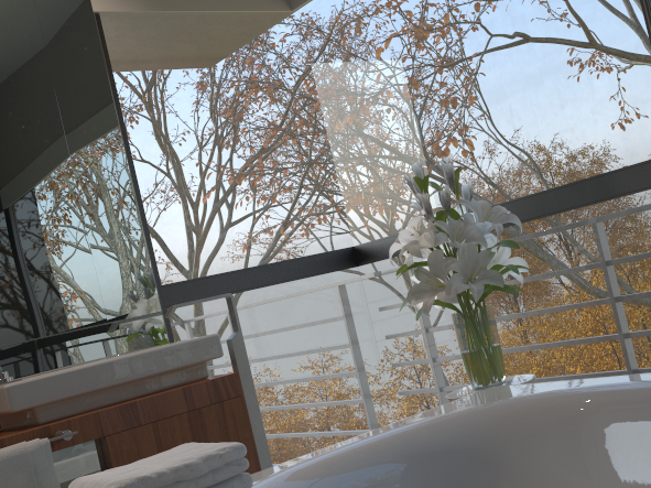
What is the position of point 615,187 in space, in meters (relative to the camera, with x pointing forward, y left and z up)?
(3.21, -0.97, 0.19)

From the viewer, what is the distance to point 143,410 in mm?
3237

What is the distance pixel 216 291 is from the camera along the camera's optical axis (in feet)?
13.1

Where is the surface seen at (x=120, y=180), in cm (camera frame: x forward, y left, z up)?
(384, 78, 25)

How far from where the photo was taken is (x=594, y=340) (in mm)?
7045

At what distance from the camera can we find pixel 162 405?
10.7 feet

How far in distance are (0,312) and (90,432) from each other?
64cm

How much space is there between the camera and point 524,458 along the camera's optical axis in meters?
2.52

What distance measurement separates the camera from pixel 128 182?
3.86m

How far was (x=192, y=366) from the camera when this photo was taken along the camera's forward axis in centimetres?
347

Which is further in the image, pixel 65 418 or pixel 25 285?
pixel 25 285

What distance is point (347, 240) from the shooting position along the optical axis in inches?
282

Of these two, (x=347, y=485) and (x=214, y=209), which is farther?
(x=214, y=209)

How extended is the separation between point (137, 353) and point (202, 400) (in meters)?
0.27

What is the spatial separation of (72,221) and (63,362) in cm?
51

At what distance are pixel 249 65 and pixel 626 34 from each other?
21247mm

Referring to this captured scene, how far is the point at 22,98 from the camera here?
12.0ft

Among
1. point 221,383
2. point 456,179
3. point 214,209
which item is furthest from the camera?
point 214,209

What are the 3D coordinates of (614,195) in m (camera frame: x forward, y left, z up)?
(3.21, -0.97, 0.16)

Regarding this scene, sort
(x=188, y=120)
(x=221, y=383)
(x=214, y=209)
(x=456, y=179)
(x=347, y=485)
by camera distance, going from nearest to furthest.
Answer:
(x=347, y=485)
(x=456, y=179)
(x=221, y=383)
(x=188, y=120)
(x=214, y=209)

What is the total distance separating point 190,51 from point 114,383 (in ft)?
24.0

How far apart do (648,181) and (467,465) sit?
118 centimetres
